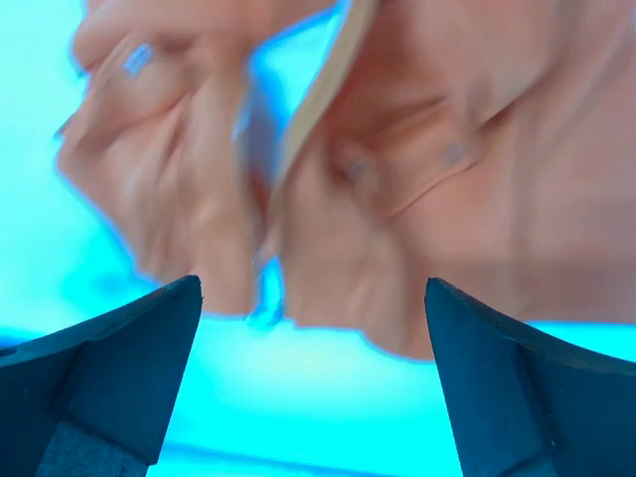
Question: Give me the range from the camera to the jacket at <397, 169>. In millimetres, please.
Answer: 299

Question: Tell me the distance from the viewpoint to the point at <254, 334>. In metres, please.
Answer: 0.361

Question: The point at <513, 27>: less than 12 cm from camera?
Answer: No

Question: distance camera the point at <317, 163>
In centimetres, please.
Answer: 28.6

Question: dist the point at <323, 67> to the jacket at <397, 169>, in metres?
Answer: 0.093

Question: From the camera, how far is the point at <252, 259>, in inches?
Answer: 13.2

